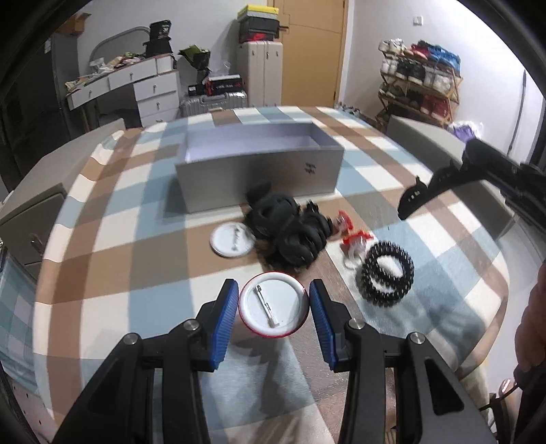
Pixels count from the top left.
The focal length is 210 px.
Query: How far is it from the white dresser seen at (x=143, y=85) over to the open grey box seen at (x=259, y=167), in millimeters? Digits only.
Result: 1629
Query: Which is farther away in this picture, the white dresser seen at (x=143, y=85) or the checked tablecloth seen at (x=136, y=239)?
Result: white dresser
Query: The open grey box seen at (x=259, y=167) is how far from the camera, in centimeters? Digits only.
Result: 21
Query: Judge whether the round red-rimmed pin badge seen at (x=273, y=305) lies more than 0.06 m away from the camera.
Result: Yes.
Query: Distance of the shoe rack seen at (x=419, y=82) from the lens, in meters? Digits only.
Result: 0.89
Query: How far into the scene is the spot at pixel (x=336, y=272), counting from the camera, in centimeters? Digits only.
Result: 18
